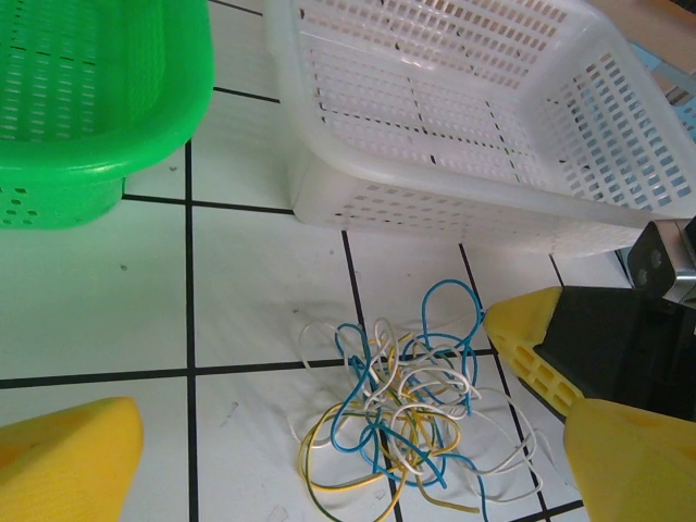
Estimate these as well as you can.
Query: The point at 340,33 is how far from the camera? Use a full sentence.
Result: The depth of the point at 340,33 is 375 millimeters.
Query: Does the point at 669,363 appear closer to the camera than the point at 182,257 in this picture? Return a boolean.
Result: True
Query: In the actual world, the point at 647,299 is how far from the point at 340,33? Use a full sentence.
Result: In the real scene, the point at 647,299 and the point at 340,33 are separated by 320 millimeters, point to point.
Query: Depth estimate for the point at 377,357, please. Use a full sentence.
Result: The point at 377,357 has a depth from the camera of 252 millimeters.
Query: Is it the point at 647,299 or the point at 516,173 that's closer to the camera? Use a full sentence.
Result: Between the point at 647,299 and the point at 516,173, the one closer to the camera is the point at 647,299.
Query: What depth would a depth sensor at the camera report for the point at 82,421? Use a full sentence.
Result: Looking through the camera, the point at 82,421 is about 78 millimeters away.
Query: The point at 377,357 to the point at 182,257, how far? Use a full sentence.
Result: The point at 377,357 and the point at 182,257 sit about 124 millimeters from each other.
